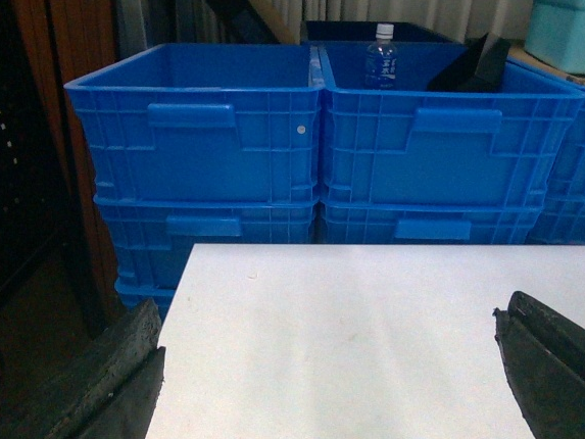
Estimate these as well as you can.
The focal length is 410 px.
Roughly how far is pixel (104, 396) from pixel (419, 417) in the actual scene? 34.0 centimetres
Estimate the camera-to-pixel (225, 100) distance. 49.1 centimetres
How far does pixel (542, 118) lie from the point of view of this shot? 50.2 centimetres
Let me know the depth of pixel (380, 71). 78.1 centimetres
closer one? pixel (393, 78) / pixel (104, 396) pixel (104, 396)
